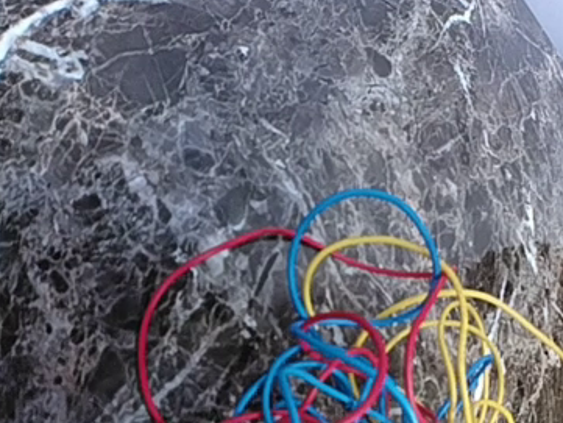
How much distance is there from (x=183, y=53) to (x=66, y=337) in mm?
98

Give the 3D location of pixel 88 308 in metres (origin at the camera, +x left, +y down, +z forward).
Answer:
(0.049, 0.023, 0.127)

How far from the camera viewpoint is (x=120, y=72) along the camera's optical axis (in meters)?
0.154

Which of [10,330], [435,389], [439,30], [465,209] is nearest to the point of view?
[10,330]

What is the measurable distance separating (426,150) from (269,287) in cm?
11.8

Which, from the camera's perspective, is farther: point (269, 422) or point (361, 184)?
point (361, 184)

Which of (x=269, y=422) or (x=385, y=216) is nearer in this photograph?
(x=269, y=422)

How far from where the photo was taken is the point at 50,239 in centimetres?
12.6

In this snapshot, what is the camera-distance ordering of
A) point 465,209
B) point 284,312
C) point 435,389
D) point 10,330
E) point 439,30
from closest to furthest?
point 10,330 < point 284,312 < point 435,389 < point 465,209 < point 439,30

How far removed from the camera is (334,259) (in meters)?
0.184

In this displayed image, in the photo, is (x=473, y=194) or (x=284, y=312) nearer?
(x=284, y=312)

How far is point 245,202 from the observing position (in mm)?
167

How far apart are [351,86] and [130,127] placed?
105mm

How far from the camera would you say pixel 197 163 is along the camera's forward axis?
0.161m

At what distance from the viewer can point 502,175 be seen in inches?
11.29

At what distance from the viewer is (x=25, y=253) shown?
121 mm

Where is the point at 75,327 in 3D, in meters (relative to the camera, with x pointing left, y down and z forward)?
(0.051, 0.028, 0.123)

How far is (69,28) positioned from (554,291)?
0.286m

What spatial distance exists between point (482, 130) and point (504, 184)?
0.033 meters

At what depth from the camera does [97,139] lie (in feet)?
0.468

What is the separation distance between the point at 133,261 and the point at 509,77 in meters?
0.303

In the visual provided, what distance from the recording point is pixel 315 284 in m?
0.174

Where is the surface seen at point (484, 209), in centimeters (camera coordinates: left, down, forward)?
(-10.3, -0.2, 25.9)
